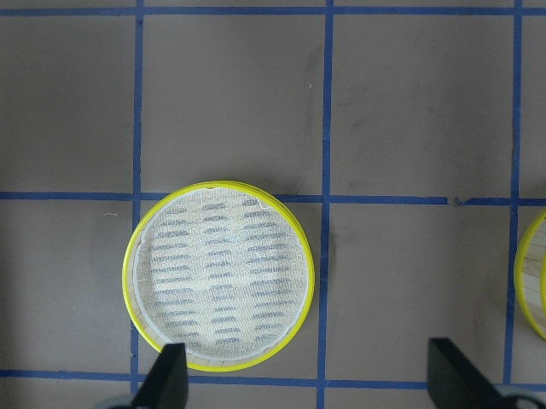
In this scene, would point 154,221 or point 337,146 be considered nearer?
point 154,221

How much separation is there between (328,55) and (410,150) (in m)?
0.159

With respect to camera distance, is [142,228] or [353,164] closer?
[142,228]

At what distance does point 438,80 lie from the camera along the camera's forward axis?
49.7 cm

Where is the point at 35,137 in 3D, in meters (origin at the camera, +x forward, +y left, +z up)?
(0.515, 0.318, 0.084)

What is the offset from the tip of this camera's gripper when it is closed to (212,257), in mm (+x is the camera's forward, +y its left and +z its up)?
(325, 92, -9)

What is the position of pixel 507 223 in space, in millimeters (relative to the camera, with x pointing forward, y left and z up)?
(500, -291, -28)

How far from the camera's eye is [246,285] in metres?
0.484

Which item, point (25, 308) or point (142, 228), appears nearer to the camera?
point (142, 228)

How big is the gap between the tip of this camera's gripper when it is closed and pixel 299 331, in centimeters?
36.8

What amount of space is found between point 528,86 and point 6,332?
752 millimetres

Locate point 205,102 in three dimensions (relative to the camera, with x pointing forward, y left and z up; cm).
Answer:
(50.7, 9.4, 12.8)

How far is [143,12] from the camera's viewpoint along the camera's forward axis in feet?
1.660

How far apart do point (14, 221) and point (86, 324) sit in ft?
0.545

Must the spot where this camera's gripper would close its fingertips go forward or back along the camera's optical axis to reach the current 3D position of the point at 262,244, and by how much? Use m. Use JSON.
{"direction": "forward", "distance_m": 0.321}

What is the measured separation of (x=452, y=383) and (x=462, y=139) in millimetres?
436

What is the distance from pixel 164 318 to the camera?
486mm

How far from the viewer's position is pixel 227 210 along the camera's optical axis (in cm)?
47.7

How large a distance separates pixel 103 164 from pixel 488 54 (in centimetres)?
51.1

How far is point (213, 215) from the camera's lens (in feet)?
1.571

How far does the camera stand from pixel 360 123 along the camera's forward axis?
1.647ft

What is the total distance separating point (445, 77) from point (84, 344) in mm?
584

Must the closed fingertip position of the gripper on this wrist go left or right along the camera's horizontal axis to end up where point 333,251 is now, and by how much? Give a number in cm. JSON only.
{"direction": "right", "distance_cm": 6.0}

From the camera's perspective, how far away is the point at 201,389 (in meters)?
0.517

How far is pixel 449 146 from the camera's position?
49.9 centimetres
